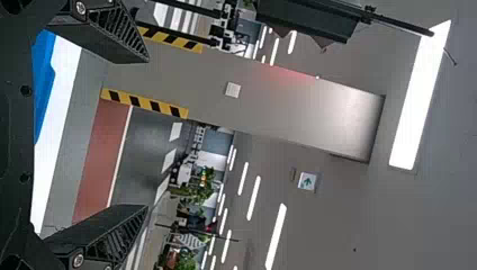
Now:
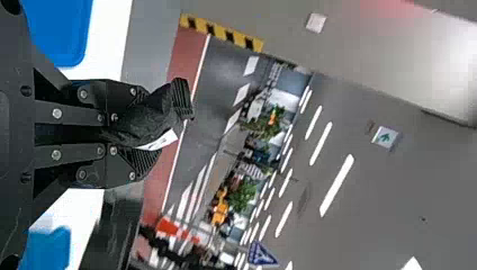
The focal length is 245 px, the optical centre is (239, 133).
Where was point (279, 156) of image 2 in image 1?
[215, 218]
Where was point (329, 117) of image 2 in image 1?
[256, 171]
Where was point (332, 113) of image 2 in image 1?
[258, 166]
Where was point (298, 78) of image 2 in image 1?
[222, 138]
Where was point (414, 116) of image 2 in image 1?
[325, 159]
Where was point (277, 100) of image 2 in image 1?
[205, 162]
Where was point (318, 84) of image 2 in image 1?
[240, 141]
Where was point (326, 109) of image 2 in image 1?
[252, 164]
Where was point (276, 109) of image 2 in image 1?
[205, 171]
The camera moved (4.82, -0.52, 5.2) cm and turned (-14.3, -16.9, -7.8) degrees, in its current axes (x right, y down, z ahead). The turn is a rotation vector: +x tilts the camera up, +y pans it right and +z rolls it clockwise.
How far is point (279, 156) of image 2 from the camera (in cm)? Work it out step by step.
In image 1: (215, 218)
Lens distortion: small
With the camera's turn undone = (215, 218) rotated by (14.3, 16.9, 7.8) degrees = (281, 155)
Parallax in x = 281 − 279 = 2 px, too small to triangulate
Estimated depth ≈ 797.3 cm
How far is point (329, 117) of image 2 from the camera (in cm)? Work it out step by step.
In image 1: (256, 171)
Lens distortion: small
With the camera's turn undone = (256, 171) rotated by (14.3, 16.9, 7.8) degrees = (331, 117)
Parallax in x = 331 − 329 = 2 px, too small to triangulate
Estimated depth ≈ 559.6 cm
